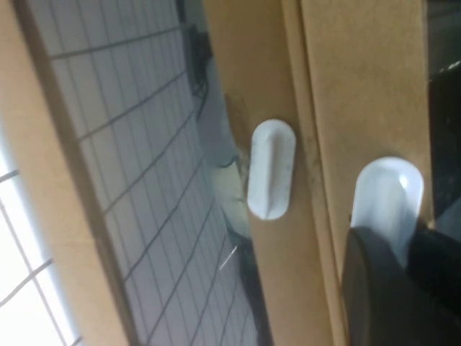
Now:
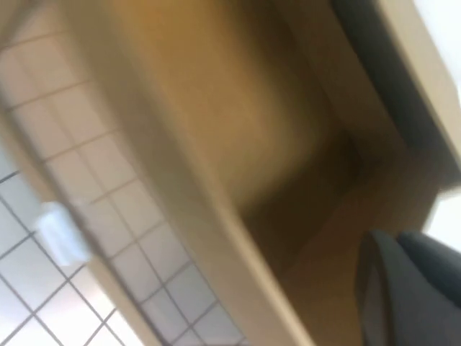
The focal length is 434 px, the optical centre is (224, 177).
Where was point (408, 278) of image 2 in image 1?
on the gripper
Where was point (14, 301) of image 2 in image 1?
out of view
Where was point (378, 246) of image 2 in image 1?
on the gripper
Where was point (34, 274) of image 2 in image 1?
out of view
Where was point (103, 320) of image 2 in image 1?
out of view
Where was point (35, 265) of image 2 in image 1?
out of view
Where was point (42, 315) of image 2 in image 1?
out of view
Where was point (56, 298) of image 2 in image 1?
out of view
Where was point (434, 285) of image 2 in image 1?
on the gripper
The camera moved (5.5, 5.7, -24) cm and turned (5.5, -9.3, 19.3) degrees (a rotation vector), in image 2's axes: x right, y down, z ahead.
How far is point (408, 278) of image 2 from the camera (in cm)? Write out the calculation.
Same point in image 1: it moves with the camera, so can't triangulate
Depth ≈ 8.8 cm
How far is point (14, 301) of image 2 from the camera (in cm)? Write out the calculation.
Same point in image 1: out of view, so can't triangulate
Depth ≈ 32.9 cm
